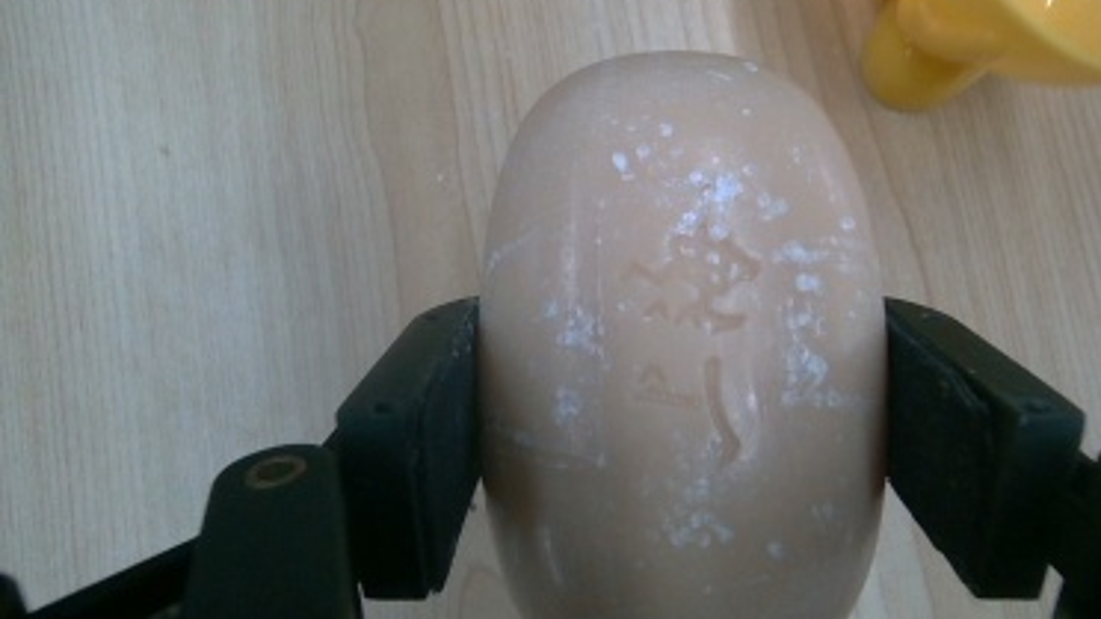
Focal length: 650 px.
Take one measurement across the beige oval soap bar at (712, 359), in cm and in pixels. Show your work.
Real span ~ 5.3 cm
Edge pixels: (480, 359), (883, 359)
Apparent span = 883 - 480 = 403 px
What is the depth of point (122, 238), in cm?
16.1
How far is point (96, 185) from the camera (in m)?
0.16
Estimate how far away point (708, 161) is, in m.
0.08
